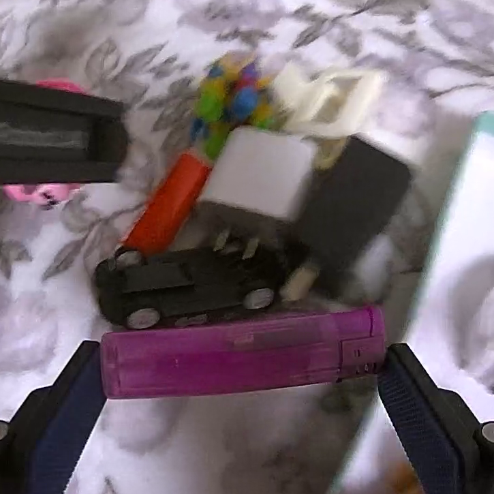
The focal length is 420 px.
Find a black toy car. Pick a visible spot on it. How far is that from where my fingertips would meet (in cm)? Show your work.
Where the fingertips would meet: at (243, 347), depth: about 12.9 cm
Black toy car: at (199, 286), depth: about 16.0 cm
Forward = object depth - fingertip depth = 16.0 - 12.9 = 3.1 cm
Right of the fingertips: about -1.7 cm
Down from the fingertips: about -1.6 cm
Distance = sqrt(forward^2 + right^2 + down^2) = sqrt(3.1^2 + (-1.7)^2 + (-1.6)^2) = 3.9 cm
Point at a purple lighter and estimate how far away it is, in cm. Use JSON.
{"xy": [294, 347], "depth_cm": 10.7}
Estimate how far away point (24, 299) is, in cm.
18.5
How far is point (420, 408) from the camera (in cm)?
8.1
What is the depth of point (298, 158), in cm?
17.1
